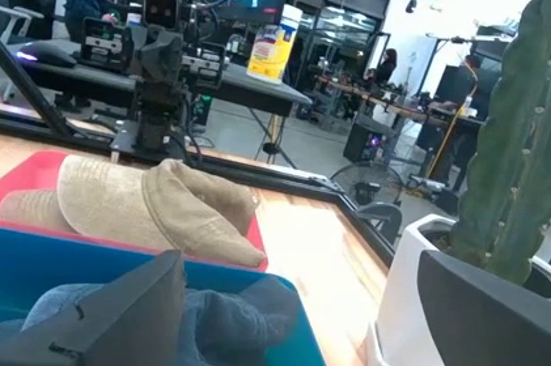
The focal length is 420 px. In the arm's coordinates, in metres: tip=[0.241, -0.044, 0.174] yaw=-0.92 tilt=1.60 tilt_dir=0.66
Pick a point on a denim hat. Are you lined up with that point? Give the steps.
Denim hat: at (217, 339)
Where the gripper would land if it went straight down: below the picture
Offset right in the picture ≈ -0.005 m
Offset up in the picture ≈ 0.151 m
Picture right, in the arm's axes = (cos(yaw), sin(yaw)) = (cos(-0.92), sin(-0.92)) = (0.606, -0.796)
Picture up, in the arm's axes = (-sin(yaw), cos(yaw)) = (0.796, 0.606)
Move = offset right · picture right + offset up · picture up = -0.005 · (0.606, -0.796) + 0.151 · (0.796, 0.606) = (0.117, 0.095) m
Target = tip + move = (0.241, -0.044) + (0.117, 0.095) = (0.358, 0.051) m
Distance to move = √(0.117² + 0.095²) = 0.151 m
Lined up (within 0.02 m)? 0.151 ≥ 0.02, so no
